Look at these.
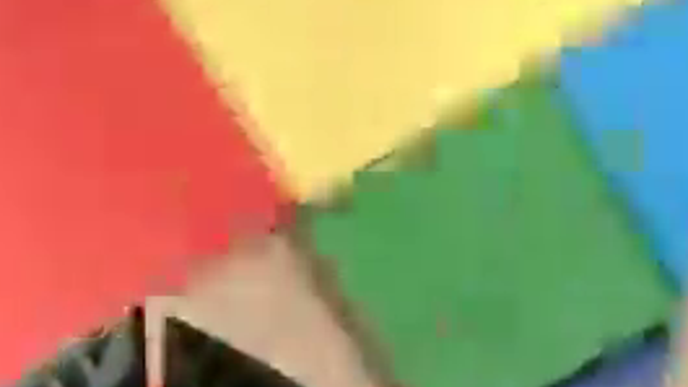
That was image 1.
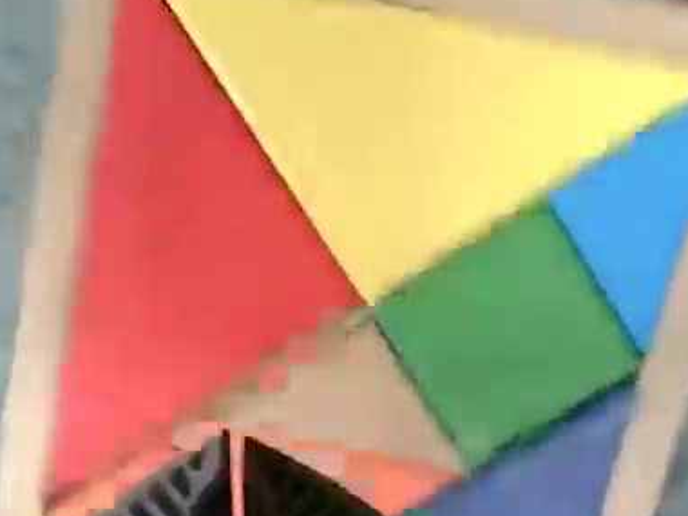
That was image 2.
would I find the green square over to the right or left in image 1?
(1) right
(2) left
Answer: (1)
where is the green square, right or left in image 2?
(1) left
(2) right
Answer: (2)
